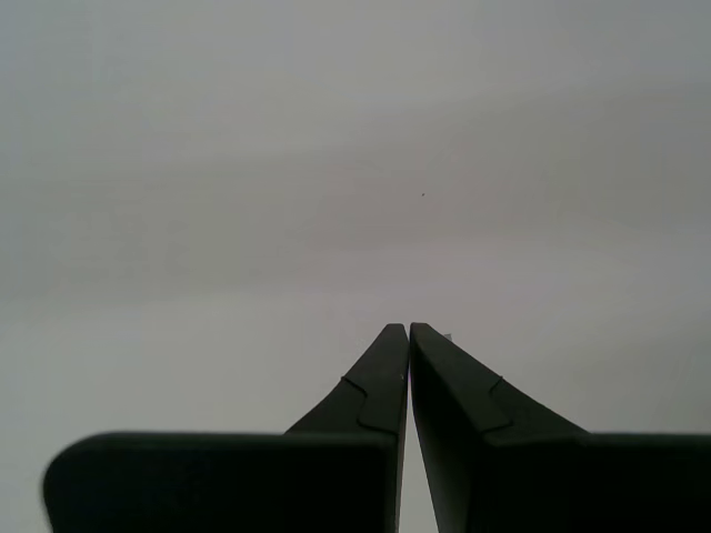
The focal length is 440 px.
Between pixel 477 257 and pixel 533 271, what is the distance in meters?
0.029

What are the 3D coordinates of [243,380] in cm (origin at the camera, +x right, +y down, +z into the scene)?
(-5.8, 5.3, 21.0)

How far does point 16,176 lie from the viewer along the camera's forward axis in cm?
23.0

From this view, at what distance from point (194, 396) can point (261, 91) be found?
16.2 centimetres

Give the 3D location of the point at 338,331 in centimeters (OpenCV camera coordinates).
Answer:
(-1.3, 2.9, 21.2)

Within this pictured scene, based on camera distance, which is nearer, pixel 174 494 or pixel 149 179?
pixel 174 494

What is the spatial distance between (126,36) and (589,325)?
11.68 inches

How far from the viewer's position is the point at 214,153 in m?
0.229

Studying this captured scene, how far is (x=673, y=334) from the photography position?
0.224 metres

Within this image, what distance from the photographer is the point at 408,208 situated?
22.2 cm

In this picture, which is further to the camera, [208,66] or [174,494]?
[208,66]

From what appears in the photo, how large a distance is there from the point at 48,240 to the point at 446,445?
9.34 inches

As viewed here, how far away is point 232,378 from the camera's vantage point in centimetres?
21.0

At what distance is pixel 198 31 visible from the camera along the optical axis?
0.794 ft

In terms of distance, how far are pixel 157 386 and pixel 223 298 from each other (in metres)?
0.053

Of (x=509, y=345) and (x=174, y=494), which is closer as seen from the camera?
(x=174, y=494)

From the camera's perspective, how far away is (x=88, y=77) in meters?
0.239

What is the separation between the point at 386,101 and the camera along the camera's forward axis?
0.232 m

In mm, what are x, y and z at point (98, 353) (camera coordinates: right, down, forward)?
(-131, 41, 213)

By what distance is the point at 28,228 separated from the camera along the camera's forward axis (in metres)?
0.225

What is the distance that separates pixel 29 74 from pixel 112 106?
0.171 feet
